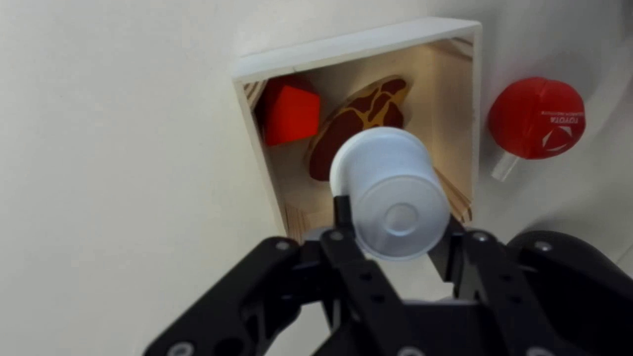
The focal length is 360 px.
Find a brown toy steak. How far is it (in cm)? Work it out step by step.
Location: (368, 110)
Edges: (306, 161), (409, 88)
Size in the image = √((409 - 306)² + (161 - 88)²) = 126 px
Physical size ≈ 8.8 cm
Distance from the camera = focal length · physical size / size in the image = 360 · 8.8 / 126 = 25.1 cm
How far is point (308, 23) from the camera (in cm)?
23.2
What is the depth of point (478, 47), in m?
0.193
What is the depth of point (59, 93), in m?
0.227
